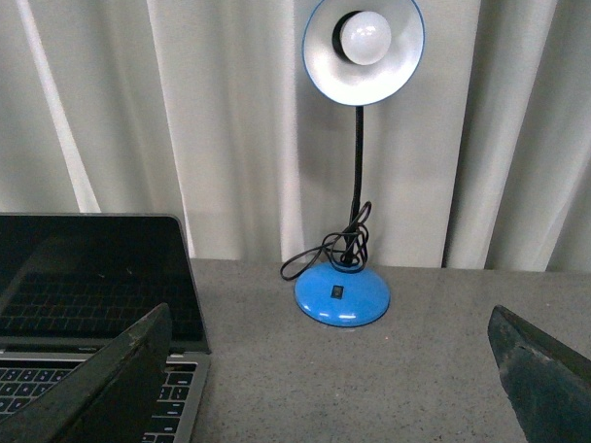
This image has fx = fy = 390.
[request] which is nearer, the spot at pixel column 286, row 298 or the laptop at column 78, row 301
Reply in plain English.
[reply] When the spot at pixel column 286, row 298 and the laptop at column 78, row 301 are compared by distance to the camera, the closer is the laptop at column 78, row 301.
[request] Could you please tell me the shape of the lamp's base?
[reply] Round, like a disc
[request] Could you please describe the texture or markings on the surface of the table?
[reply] Fine, mottled speckles
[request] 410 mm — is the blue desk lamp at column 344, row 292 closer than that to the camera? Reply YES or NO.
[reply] NO
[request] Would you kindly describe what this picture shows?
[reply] A desk lamp with its cord wrapped around the stem stands on a grey surface in front of a pale curtain, with an open laptop on the left and dark gripper fingers at the lower edges.
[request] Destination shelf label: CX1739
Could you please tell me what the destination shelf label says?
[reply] The destination shelf label is CX1739.
